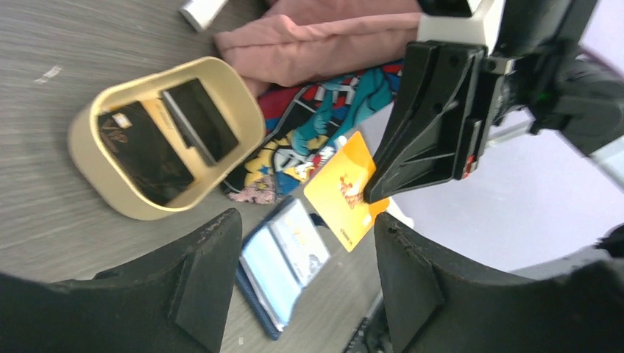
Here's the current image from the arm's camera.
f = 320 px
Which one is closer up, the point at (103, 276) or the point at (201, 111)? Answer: The point at (103, 276)
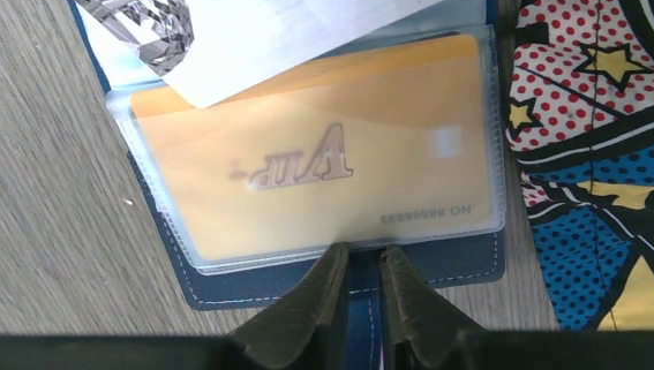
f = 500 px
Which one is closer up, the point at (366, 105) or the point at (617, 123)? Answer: The point at (617, 123)
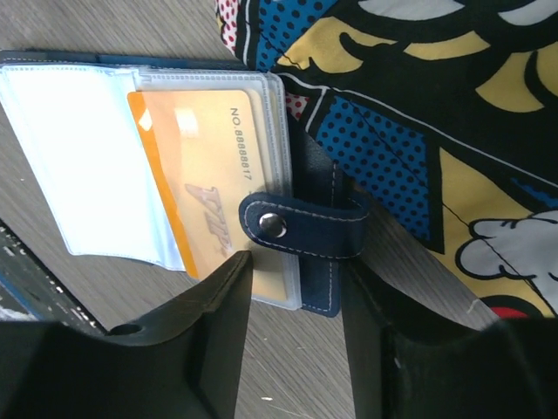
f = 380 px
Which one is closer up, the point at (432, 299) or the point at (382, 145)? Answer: The point at (382, 145)
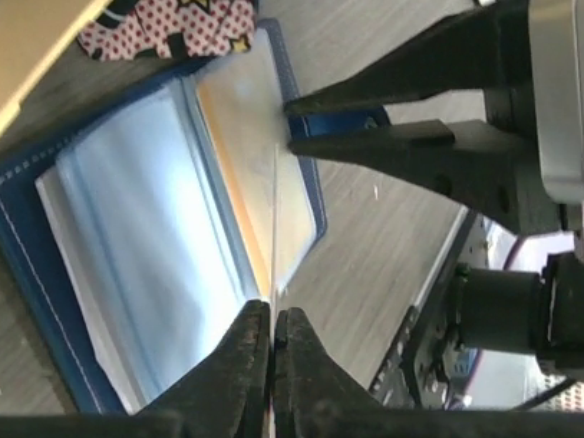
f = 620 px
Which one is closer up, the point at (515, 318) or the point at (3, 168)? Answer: The point at (3, 168)
